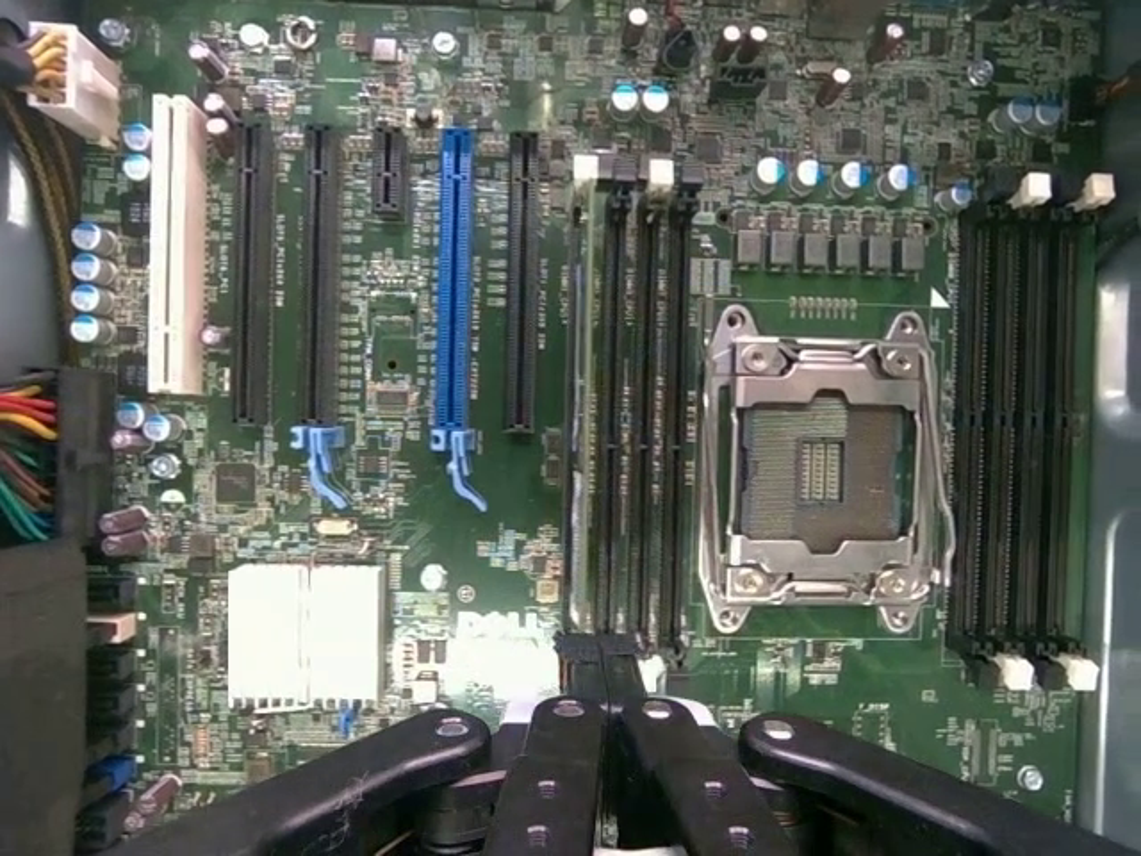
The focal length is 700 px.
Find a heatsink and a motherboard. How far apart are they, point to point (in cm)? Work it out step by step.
Heatsink: pixel (307, 625), depth ~ 21.0 cm
Motherboard: pixel (544, 320), depth ~ 22.0 cm
Offset across the image ~ 11.7 cm
Depth offset = 22.0 - 21.0 = 1.0 cm
Distance = sqrt(offset across the image**2 + depth offset**2) = sqrt(11.7**2 + 1.0**2) = 11.7 cm
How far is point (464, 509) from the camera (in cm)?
22.0
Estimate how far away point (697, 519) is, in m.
0.221
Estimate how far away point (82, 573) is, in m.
0.191
